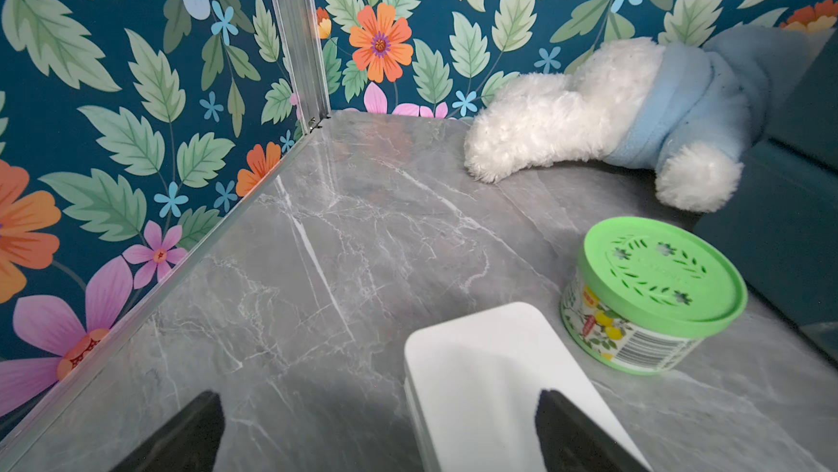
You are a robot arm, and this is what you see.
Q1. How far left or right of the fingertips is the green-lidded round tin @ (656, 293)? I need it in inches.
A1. right 5.2

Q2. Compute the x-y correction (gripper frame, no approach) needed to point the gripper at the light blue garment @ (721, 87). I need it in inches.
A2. right 9.3; up 2.6

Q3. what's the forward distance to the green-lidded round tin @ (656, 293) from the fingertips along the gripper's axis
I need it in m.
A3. 0.064

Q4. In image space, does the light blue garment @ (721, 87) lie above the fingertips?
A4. yes

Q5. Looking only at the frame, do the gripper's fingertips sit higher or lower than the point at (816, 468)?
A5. higher

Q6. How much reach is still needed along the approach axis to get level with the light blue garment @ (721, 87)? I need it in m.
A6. 0.179

